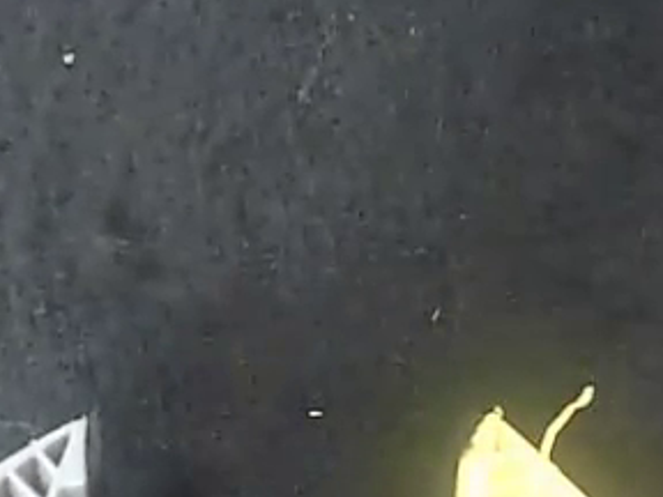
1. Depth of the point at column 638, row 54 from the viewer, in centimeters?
14.5 cm
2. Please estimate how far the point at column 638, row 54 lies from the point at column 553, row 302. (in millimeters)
35 mm
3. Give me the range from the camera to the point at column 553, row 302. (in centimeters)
13.7 cm
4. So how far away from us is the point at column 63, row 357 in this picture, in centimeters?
13.1 cm
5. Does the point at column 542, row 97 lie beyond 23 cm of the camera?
no
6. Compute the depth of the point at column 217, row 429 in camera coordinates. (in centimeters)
13.1 cm
